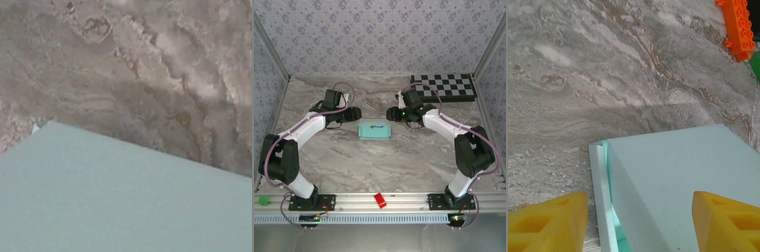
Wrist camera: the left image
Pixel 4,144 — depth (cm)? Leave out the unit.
32.7
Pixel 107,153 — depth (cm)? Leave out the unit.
20.9
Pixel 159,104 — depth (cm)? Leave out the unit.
25.3
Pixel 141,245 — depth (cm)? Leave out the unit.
16.0
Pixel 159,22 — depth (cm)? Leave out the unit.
26.2
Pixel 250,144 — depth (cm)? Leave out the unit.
21.5
